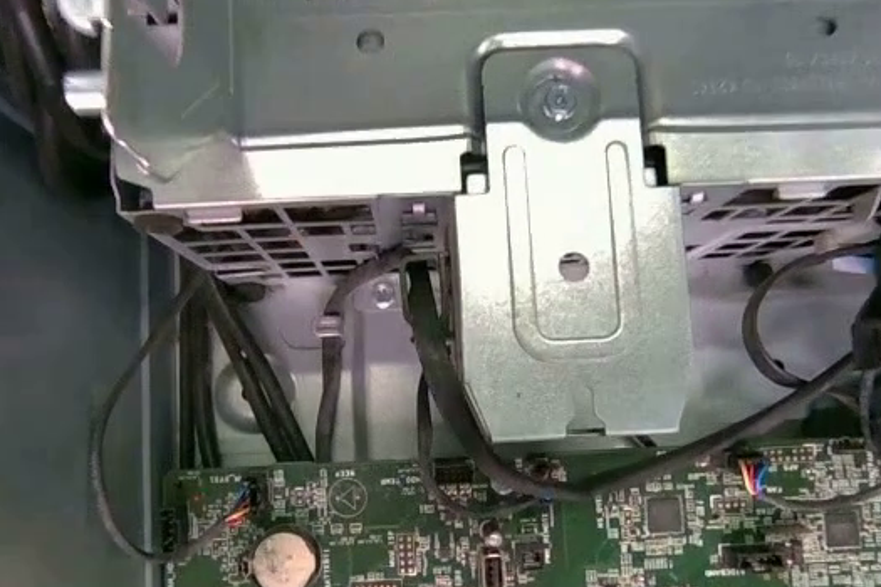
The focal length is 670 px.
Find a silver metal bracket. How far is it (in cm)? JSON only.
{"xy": [574, 322], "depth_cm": 13.9}
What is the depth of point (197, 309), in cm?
23.3
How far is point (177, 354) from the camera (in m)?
0.235
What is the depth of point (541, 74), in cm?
14.4
